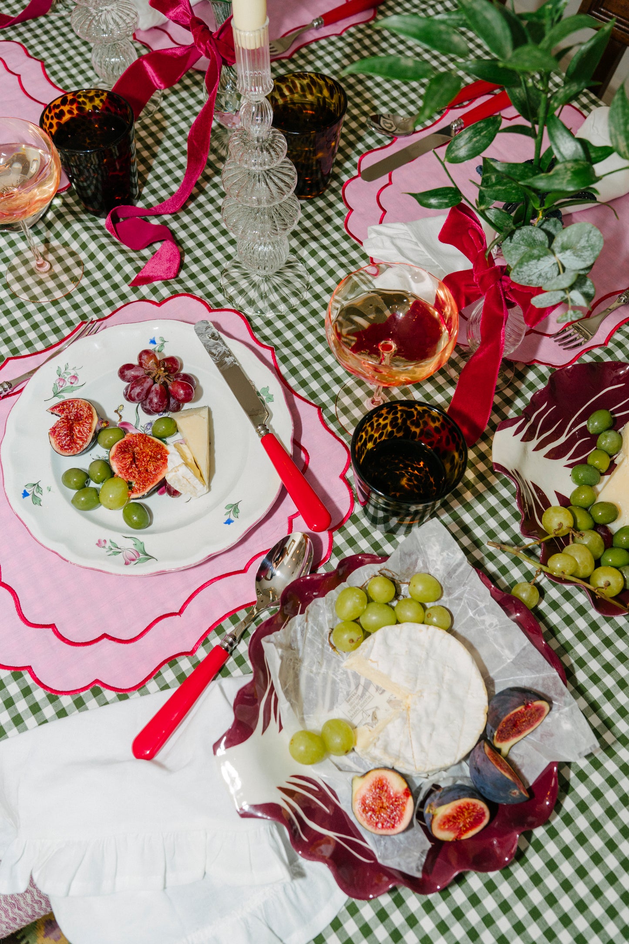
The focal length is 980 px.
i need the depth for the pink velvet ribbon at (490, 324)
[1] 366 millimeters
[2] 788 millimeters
[2]
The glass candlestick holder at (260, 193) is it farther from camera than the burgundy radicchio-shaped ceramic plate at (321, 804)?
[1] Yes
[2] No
[1]
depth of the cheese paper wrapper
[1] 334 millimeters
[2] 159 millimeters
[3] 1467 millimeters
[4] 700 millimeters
[4]
